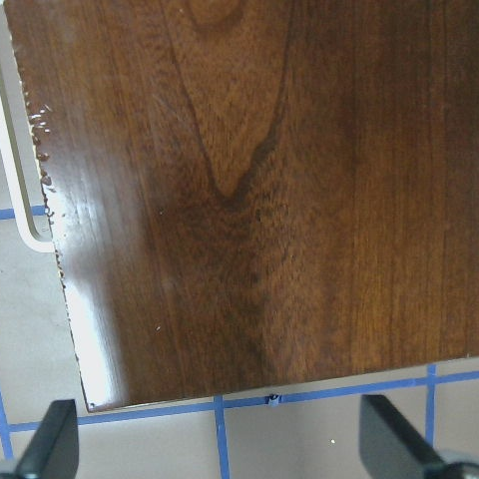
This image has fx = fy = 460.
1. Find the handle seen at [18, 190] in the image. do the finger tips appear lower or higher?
Lower
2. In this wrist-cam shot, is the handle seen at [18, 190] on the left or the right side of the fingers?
Left
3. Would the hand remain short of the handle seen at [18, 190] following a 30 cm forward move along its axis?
No
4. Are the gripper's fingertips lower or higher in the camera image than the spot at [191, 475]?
Higher
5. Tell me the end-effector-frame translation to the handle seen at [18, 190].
12.0 cm left, 7.4 cm up, 15.4 cm forward
